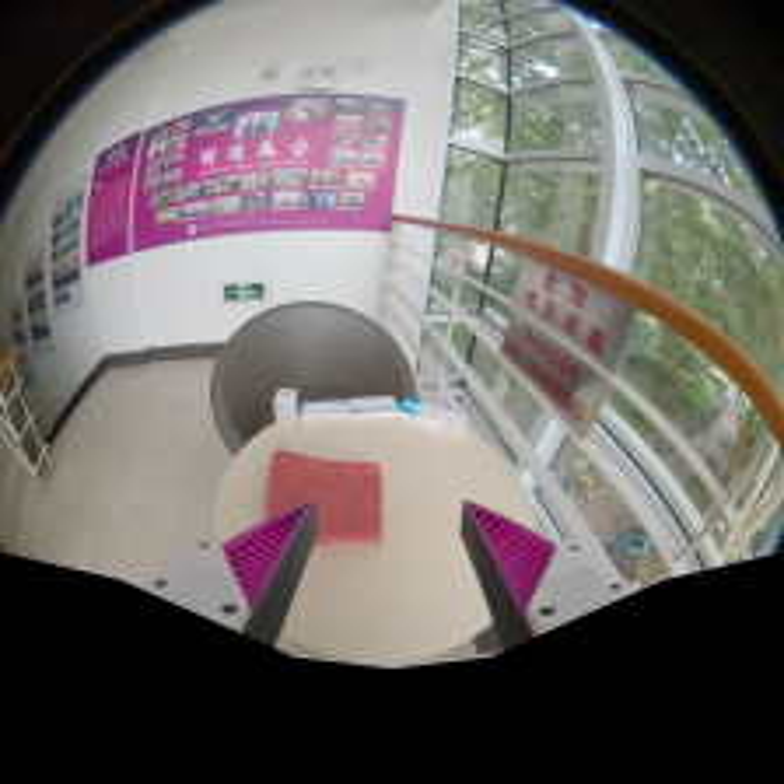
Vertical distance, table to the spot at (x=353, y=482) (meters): 0.033
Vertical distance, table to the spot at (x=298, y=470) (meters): 0.043
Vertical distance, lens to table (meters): 0.448
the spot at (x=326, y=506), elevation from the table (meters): 0.039
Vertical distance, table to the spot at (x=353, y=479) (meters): 0.033
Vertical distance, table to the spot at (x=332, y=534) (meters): 0.040
